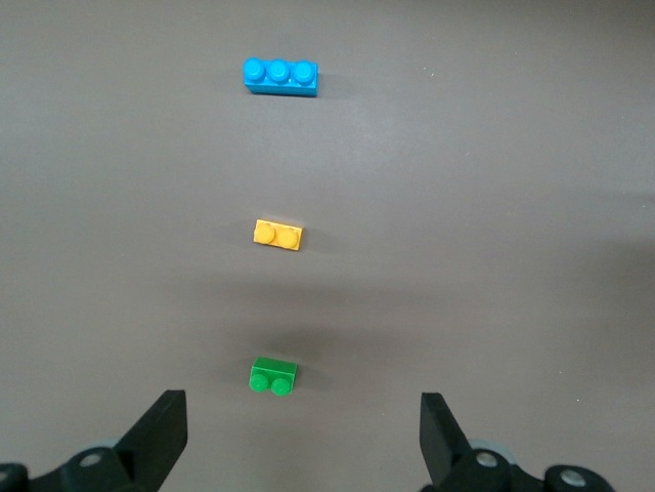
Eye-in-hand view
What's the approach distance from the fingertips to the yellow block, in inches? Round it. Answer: Approximately 15 in.
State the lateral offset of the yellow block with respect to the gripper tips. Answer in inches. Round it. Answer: 3 in to the left.
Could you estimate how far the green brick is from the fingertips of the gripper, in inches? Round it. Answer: Approximately 17 in.
